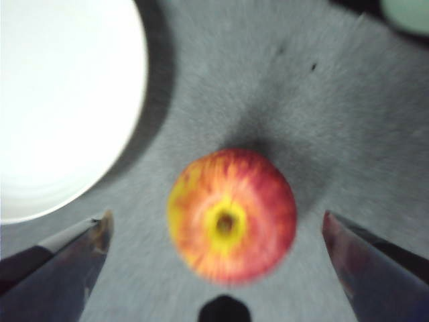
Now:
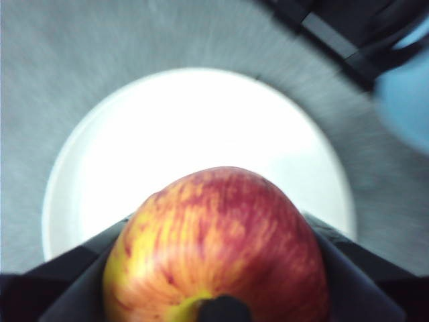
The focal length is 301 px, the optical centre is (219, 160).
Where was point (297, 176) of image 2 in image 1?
[97, 11]
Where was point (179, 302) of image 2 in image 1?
moved
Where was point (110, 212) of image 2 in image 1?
out of view
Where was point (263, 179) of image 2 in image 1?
moved
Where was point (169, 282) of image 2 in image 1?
moved
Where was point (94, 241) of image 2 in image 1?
on the gripper
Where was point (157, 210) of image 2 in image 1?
moved
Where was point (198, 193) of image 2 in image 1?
moved
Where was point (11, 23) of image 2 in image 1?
out of view
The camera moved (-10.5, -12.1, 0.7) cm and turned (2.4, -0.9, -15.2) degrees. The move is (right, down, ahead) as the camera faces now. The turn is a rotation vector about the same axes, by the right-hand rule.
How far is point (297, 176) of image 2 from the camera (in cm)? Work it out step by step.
In image 1: (97, 11)
Lens distortion: small
Without the rotation = (97, 11) rotated by (-2.4, 0.9, 15.2) degrees = (145, 2)
Shift in y = 2 - 176 = -174 px
Pixels from centre = 2 - 160 = -158 px
Depth = (focal length × move down - pixels from centre × move ahead) / shift = (301 × (-12.1) - (-158) × 0.7) / (-174) = (-3642.1 - (-110.6)) / (-174) = -3531.5 / (-174) = 20.3 cm
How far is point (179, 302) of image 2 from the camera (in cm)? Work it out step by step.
In image 1: it moved, so can't triangulate
Depth by eye ≈ 7.3 cm
